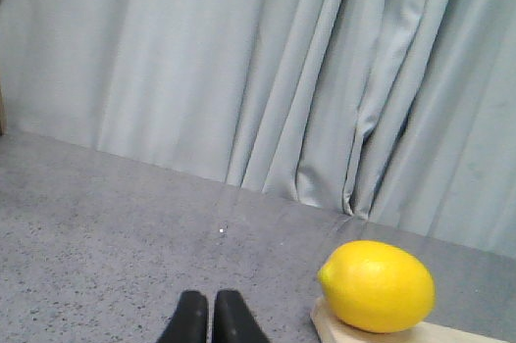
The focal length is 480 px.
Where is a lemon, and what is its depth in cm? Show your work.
Location: (379, 289)
Endpoints: (321, 268), (432, 305)
Size in pixels = √((432 - 321)² + (305 - 268)²) = 117 px
Physical size ≈ 8.3 cm
Distance from the camera = focal length × physical size / size in pixels = 480 × 8.3 / 117 = 34.1 cm
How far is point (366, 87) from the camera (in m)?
0.69
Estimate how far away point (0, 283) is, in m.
0.33
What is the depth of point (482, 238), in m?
0.79
